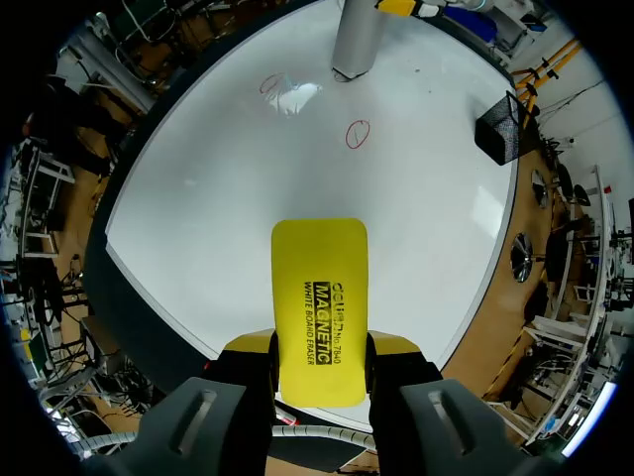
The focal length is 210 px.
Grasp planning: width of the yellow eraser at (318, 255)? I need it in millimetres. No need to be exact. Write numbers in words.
Forty-three millimetres.

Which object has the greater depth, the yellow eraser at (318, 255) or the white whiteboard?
The white whiteboard.

